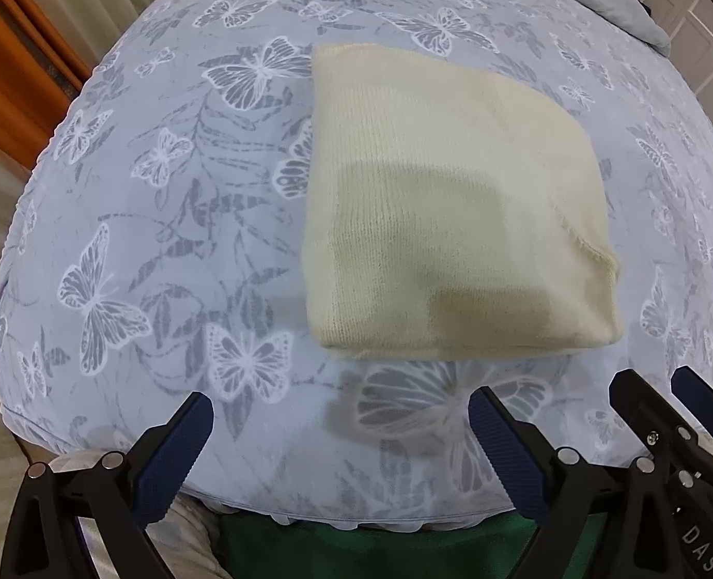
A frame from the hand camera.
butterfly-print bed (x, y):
(173, 231)
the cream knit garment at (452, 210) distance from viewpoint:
0.165 m
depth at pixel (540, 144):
0.200 m
